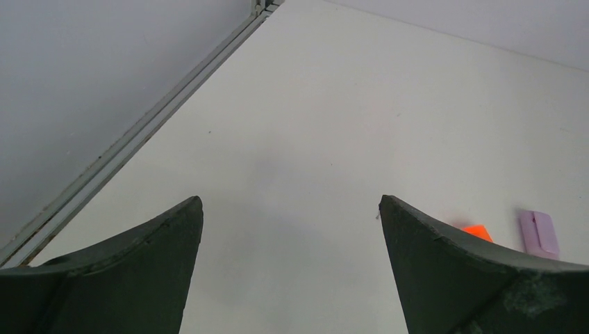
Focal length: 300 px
the lilac highlighter forward separation from fingertips along the gripper's pointing direction	3.9 centimetres.
the lilac highlighter horizontal side vs hand	Right.
